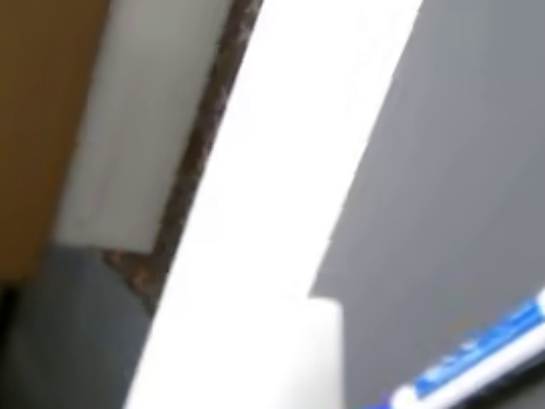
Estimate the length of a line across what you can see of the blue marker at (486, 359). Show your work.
True size ≈ 1.9 cm
Edge pixels: (472, 336), (499, 381)
Size in pixels = √((499 − 472)² + (381 − 336)²) = 52 px
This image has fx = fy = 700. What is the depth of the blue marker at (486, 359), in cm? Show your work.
Distance = focal length × true size / size in pixels = 700 × 1.9 / 52 = 25.6 cm
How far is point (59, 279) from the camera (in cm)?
270.9
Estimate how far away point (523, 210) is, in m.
0.273
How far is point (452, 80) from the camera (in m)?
0.301
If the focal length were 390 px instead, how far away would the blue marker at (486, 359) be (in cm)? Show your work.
Distance = focal length × true size / size in pixels = 390 × 1.9 / 52 = 14.2 cm
